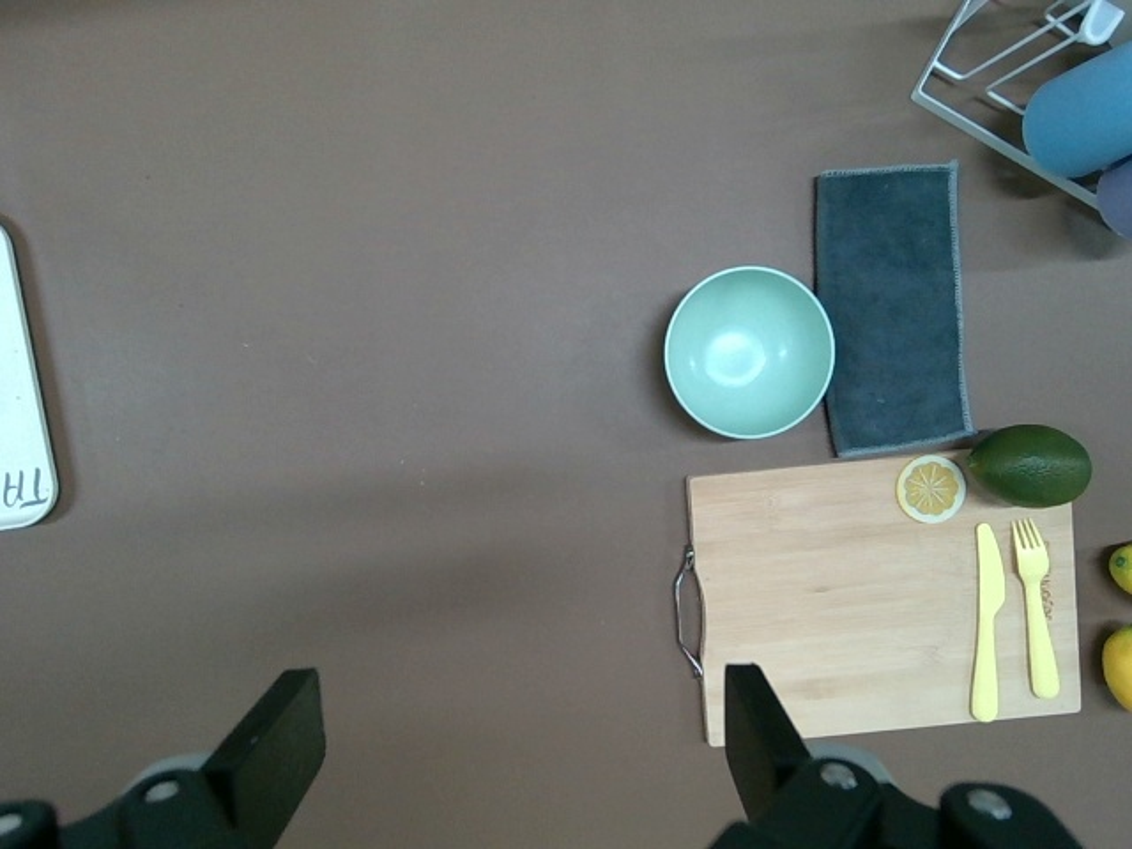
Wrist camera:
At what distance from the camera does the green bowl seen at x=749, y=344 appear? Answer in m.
0.571
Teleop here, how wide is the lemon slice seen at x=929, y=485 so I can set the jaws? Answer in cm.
5.8
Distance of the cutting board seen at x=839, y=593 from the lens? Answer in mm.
580
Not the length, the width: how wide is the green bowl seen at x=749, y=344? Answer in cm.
13.1
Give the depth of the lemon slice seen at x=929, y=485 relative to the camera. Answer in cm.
57.6
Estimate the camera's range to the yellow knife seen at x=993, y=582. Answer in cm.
58.2
